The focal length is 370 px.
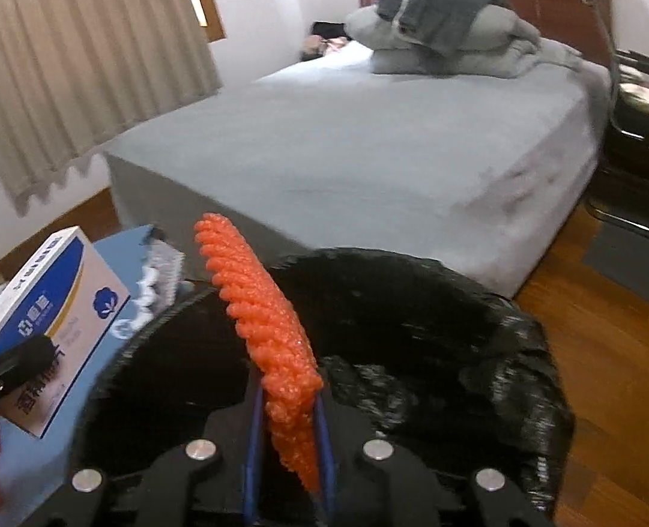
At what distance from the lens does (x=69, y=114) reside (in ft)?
5.302

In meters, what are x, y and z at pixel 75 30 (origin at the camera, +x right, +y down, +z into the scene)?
(-1.369, -1.399, 1.430)

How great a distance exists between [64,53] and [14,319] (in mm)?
2248

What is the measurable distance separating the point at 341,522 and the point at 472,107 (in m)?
0.960

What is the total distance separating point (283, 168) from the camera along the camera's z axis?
2.182ft

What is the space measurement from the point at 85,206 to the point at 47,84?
32.68 inches

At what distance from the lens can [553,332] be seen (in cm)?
79.6

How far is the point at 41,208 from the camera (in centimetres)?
173.2

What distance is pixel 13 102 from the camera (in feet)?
4.387

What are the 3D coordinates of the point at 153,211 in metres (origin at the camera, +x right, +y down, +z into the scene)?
(-0.613, -0.197, 1.221)

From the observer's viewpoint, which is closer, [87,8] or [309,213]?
[309,213]

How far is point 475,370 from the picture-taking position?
0.219 meters

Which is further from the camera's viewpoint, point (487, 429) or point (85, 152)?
point (85, 152)

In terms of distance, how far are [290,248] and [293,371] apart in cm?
44.6

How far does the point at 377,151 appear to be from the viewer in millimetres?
646

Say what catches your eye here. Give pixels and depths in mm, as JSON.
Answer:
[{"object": "bumpy orange sponge", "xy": [266, 330], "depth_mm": 119}, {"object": "black-lined trash bin", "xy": [494, 353], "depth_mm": 210}]

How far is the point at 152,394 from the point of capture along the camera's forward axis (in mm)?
276

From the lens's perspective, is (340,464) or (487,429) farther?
(487,429)
